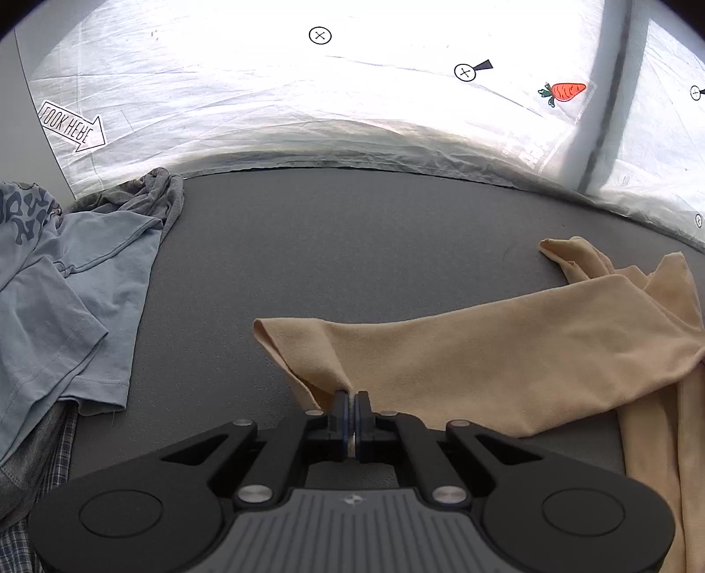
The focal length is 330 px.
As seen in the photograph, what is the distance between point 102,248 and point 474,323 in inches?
14.15

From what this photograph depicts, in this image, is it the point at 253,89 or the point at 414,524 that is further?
the point at 253,89

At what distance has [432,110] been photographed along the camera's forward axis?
374 mm

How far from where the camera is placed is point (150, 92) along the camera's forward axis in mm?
331

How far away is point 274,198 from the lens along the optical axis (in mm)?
368

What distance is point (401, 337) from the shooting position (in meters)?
0.19

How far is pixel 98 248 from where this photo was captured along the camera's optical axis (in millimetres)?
267

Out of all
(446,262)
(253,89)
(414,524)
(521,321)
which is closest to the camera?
(414,524)

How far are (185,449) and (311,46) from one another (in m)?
0.46

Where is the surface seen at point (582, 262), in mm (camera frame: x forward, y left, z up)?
(263, -227, 58)

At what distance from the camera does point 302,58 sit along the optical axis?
330 mm

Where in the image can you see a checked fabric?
(52, 468)

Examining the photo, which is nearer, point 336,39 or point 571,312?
point 571,312

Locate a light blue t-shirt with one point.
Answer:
(57, 300)

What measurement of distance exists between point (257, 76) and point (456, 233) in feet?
1.13

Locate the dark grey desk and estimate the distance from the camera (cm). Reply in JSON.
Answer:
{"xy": [353, 229], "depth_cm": 32.3}

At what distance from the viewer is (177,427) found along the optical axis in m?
0.19

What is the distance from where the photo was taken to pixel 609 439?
17.5cm

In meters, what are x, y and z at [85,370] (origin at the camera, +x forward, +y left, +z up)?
(0.192, 0.207, -0.039)

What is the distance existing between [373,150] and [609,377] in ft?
1.30

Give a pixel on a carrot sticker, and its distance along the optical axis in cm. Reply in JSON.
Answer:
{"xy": [566, 91], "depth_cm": 28.9}

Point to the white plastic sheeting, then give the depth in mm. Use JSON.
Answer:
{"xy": [265, 88], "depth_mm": 367}
